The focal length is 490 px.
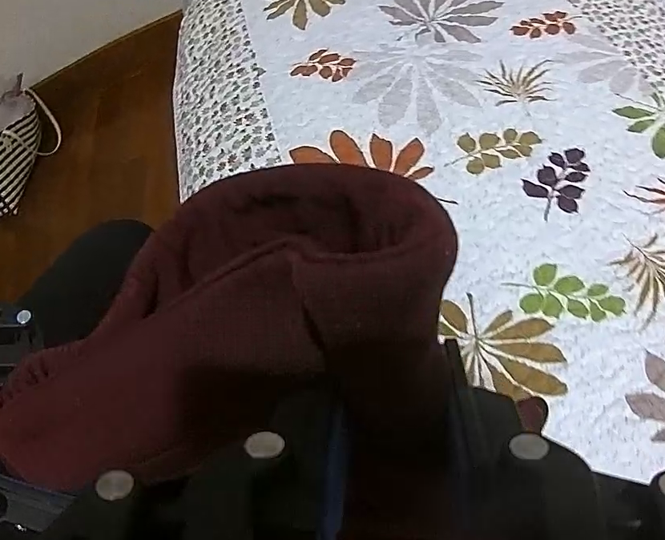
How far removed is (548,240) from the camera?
17.60 inches

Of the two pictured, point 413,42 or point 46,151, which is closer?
point 413,42

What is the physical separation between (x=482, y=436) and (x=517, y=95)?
21.38 inches

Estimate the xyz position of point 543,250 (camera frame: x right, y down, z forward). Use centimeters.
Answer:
(20.2, -1.7, 44.3)

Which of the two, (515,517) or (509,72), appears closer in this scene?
(515,517)

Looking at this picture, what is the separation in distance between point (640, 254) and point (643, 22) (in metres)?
0.419

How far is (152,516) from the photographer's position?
72 mm

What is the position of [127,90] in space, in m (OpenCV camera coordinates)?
(-0.729, -0.605, 1.530)

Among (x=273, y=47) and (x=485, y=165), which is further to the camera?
(x=273, y=47)

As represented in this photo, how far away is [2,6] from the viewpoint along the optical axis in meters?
1.149

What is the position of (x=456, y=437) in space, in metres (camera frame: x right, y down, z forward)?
(0.023, 0.033, 0.089)

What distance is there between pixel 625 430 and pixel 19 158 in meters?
1.676

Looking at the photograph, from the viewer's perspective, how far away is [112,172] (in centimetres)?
135.4

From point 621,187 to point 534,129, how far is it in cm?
12.1

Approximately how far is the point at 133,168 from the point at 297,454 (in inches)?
56.08

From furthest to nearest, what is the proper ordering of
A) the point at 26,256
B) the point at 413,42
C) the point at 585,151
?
1. the point at 26,256
2. the point at 413,42
3. the point at 585,151

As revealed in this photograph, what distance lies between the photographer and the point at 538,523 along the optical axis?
63 millimetres

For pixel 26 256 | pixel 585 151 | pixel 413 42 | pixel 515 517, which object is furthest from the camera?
pixel 26 256

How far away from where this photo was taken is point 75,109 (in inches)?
60.80

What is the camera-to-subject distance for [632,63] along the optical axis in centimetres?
53.3

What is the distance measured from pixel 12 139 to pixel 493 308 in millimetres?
1510

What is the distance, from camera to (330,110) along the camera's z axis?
0.558 meters

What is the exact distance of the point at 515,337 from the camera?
406 mm
